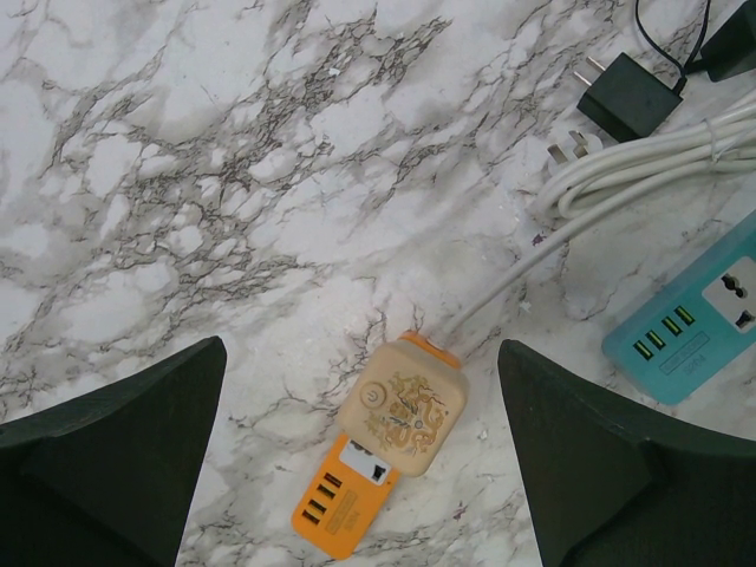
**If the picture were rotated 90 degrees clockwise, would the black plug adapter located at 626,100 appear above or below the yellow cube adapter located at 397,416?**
below

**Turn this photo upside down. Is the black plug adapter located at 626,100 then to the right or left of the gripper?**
left

